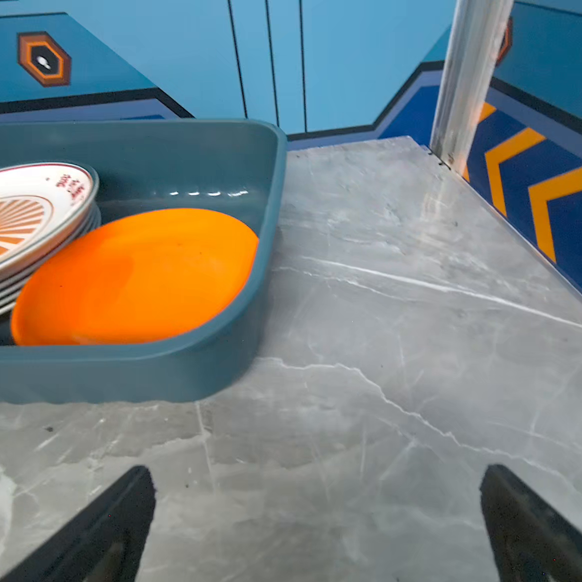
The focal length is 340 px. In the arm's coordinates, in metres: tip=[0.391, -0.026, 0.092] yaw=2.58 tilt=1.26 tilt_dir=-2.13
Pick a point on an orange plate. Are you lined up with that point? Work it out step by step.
Orange plate: at (156, 271)
Spot straight below the gripper: (318, 549)
Gap right in the picture ~ -0.117 m
Gap up in the picture ~ 0.156 m
Picture right, in the arm's axes = (cos(yaw), sin(yaw)) = (cos(2.58), sin(2.58)) = (-0.846, 0.533)
Picture up, in the arm's axes = (-sin(yaw), cos(yaw)) = (-0.533, -0.846)
Move = gap right * picture right + gap up * picture up = -0.117 * (-0.846, 0.533) + 0.156 * (-0.533, -0.846) = (0.016, -0.194) m
New position = tip + move = (0.391, -0.026) + (0.016, -0.194) = (0.407, -0.220) m
Distance to move = sqrt(0.016**2 + (-0.194)**2) = 0.195 m
Lined up (within 0.02 m)? 0.195 >= 0.02, so no
